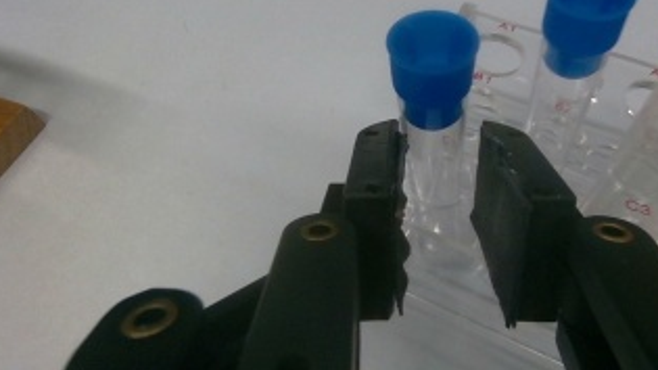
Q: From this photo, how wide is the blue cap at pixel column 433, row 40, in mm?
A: 13 millimetres.
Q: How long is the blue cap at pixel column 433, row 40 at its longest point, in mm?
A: 20 millimetres.
